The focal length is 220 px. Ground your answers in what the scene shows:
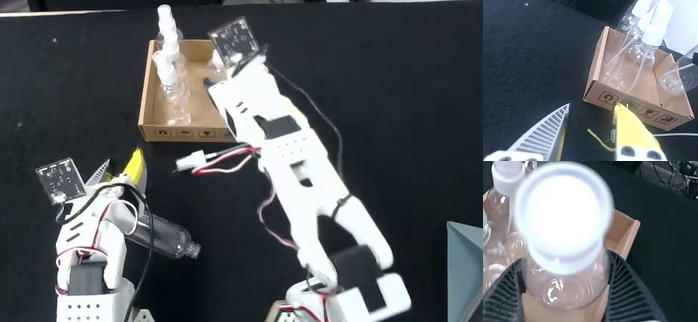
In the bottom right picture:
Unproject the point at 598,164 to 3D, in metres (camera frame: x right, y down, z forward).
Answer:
(0.012, -0.119, 0.346)

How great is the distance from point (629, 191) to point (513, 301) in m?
0.266

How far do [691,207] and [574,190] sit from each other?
0.981 ft

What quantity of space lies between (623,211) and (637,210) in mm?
21

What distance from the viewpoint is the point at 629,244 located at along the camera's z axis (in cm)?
22.5

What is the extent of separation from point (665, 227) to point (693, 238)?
1.52 inches

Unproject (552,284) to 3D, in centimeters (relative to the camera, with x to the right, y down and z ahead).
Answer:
(-1.7, 2.0, 10.3)

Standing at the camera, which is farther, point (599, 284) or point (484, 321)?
point (599, 284)

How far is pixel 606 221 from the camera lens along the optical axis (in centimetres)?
7.7

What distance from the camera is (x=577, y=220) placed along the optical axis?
0.076 m

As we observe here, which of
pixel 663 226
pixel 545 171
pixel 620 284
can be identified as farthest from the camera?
pixel 663 226

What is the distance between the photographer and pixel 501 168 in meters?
0.144

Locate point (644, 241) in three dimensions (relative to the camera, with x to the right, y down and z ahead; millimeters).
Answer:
(68, 1, 289)

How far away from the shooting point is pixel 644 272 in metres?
0.268

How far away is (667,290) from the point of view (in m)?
0.261

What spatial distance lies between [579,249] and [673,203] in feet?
0.946

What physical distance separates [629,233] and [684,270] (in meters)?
0.091

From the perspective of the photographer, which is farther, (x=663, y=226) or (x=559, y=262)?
(x=663, y=226)

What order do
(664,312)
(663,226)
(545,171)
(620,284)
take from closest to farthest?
1. (545,171)
2. (620,284)
3. (664,312)
4. (663,226)

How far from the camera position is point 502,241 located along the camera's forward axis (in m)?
0.174

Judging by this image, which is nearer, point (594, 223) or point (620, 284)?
point (594, 223)

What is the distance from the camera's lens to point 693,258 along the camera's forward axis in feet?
0.948

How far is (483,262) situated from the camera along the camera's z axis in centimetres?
16.4
